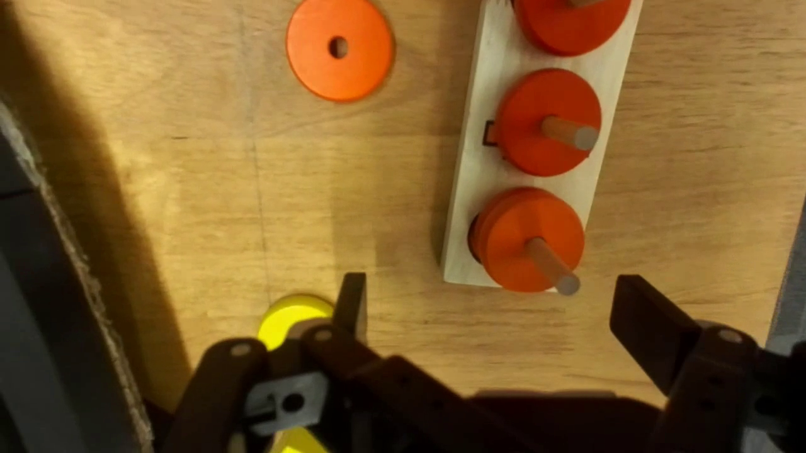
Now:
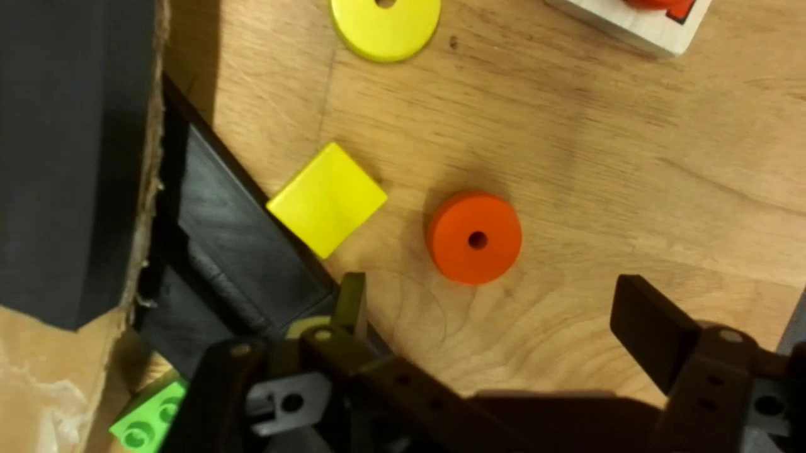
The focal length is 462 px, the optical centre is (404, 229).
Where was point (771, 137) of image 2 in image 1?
hidden
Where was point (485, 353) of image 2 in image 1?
out of view
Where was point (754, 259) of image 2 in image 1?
hidden
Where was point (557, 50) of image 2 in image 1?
[448, 323]
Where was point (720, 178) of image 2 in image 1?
[622, 375]
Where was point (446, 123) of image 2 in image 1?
hidden
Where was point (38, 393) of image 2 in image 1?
out of view
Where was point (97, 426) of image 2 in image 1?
out of view
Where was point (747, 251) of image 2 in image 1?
hidden
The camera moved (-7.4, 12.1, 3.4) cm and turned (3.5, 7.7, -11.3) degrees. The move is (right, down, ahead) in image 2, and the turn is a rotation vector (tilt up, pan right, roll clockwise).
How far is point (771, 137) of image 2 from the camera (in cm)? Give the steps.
Same point in image 1: hidden, so can't triangulate
Depth by eye ~ 19.0 cm
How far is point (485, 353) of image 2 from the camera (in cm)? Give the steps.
Same point in image 1: out of view, so can't triangulate
Depth by eye ~ 20.4 cm
